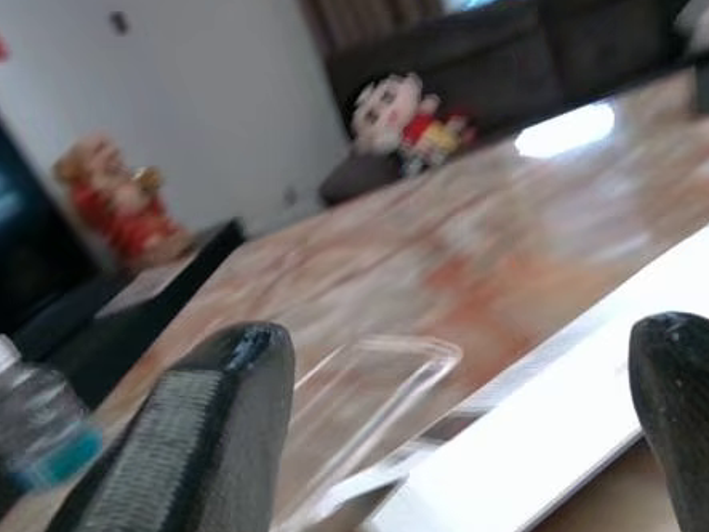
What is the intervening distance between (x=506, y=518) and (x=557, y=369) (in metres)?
0.09

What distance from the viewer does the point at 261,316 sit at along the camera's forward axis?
667 mm

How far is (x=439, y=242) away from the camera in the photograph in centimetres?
63.5

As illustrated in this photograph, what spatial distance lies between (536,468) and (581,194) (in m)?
0.39

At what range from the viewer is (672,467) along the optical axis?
0.279 ft

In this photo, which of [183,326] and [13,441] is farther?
[183,326]

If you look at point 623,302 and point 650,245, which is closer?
point 623,302

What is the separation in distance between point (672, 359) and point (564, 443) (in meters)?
0.19

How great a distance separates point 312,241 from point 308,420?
0.44 meters

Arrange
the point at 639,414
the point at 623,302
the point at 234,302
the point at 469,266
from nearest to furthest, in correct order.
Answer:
the point at 639,414
the point at 623,302
the point at 469,266
the point at 234,302

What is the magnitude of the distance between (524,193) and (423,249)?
0.12 meters

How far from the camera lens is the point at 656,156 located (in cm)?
59.0

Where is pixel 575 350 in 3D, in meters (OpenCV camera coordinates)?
(0.110, 0.042, 0.314)

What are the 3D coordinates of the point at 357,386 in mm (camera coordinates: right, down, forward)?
(3, 81, 434)

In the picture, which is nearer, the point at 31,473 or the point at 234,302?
the point at 31,473

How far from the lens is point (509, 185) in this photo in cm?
70.3

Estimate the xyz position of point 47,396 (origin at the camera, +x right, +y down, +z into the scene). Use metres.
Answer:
(-0.189, 0.081, 0.416)

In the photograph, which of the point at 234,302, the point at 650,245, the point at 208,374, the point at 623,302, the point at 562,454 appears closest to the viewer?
the point at 208,374

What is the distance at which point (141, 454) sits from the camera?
64 millimetres

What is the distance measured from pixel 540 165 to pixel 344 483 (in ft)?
1.65

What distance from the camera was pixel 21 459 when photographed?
405mm

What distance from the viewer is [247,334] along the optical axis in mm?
88

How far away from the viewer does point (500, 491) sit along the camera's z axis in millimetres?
249
